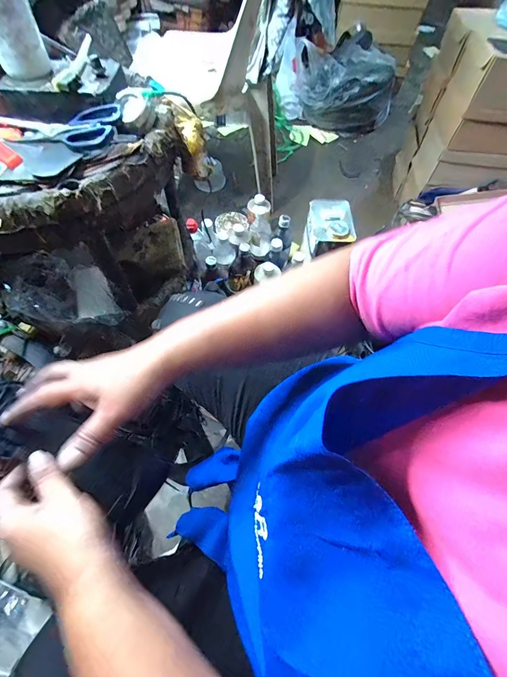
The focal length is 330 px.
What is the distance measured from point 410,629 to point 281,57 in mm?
1709

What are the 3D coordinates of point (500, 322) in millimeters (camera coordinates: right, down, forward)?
(136, -9, 181)

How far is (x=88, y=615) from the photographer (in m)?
0.224

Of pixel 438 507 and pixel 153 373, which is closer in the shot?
pixel 438 507

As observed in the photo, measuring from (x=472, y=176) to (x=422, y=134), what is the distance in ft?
0.665

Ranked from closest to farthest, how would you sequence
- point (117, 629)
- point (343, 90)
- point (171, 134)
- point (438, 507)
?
1. point (438, 507)
2. point (117, 629)
3. point (171, 134)
4. point (343, 90)

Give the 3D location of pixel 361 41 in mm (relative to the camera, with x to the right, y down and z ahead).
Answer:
(435, -1189, 1324)

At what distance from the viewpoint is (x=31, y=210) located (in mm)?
398

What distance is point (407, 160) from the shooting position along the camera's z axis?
117.8 cm

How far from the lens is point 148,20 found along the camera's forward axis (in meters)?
1.357

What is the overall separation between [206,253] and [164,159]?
454 mm

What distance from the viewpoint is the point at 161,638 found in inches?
9.02

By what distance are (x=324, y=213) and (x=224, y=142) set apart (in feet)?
2.518

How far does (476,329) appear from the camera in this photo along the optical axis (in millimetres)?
194

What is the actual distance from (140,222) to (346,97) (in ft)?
3.716

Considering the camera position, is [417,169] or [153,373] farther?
[417,169]

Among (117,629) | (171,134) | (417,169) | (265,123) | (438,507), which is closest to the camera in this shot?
(438,507)

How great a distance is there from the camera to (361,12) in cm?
144.1

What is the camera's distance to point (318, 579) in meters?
0.180

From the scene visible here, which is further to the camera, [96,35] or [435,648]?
[96,35]

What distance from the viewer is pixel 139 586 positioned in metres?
0.258

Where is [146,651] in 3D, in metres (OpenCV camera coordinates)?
(-0.070, 0.206, 0.217)
